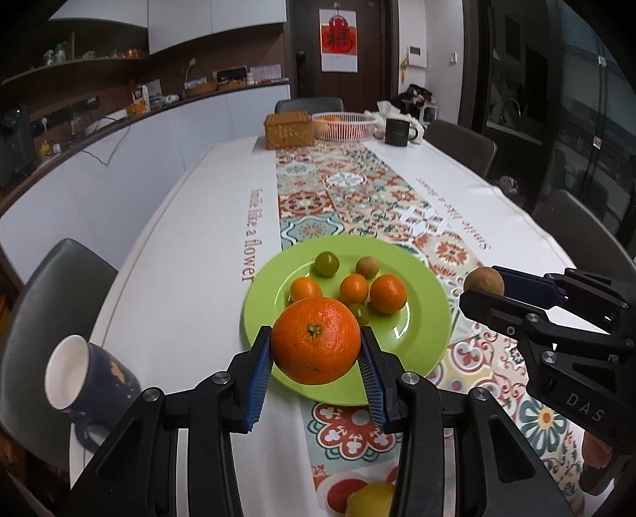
Imagine the robot picked up the big orange at (314, 341) and placed it at the wicker box at (290, 128). Would it have moved the object closer to the camera or farther from the camera? Answer: Farther.
Is the big orange at (314, 341) over 7 cm across? Answer: Nope.
With respect to the picture, does the big orange at (314, 341) head down or up to reach the white basket at (354, 126)? Answer: Up.
For moving the big orange at (314, 341) to the wicker box at (290, 128), state the direction in the image: up or down. Answer: Up.
